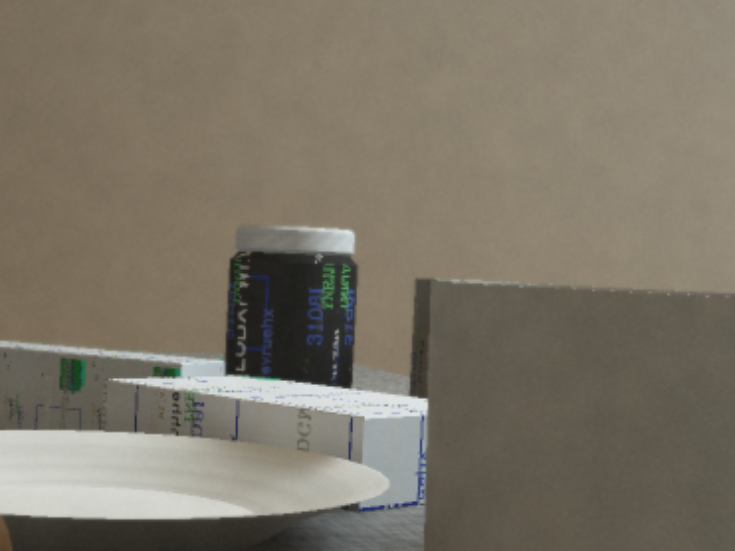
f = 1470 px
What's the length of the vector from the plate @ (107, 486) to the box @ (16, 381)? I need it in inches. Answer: ~8.4 inches
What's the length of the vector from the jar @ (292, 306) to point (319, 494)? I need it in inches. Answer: ~11.1 inches
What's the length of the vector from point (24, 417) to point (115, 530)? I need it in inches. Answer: ~14.2 inches
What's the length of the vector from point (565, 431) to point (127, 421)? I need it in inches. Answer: ~14.3 inches
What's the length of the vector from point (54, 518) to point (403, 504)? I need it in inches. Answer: ~8.4 inches
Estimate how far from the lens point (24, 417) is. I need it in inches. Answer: ~30.6 inches
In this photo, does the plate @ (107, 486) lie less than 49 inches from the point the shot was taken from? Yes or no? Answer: Yes
